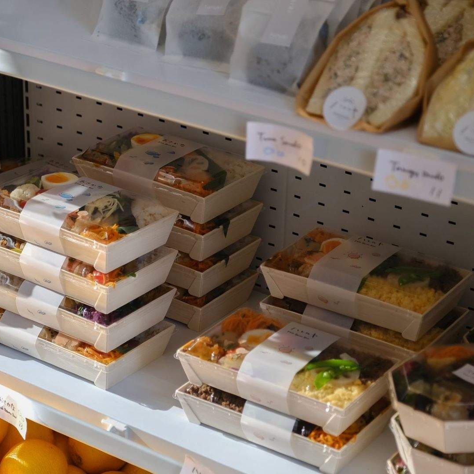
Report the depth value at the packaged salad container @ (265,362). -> 106.6 cm.
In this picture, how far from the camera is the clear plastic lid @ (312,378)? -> 105.1 cm.
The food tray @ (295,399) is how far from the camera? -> 104.1 cm.
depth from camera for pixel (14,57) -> 104.5 cm.
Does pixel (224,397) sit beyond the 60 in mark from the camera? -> No.
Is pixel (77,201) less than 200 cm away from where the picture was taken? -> Yes.
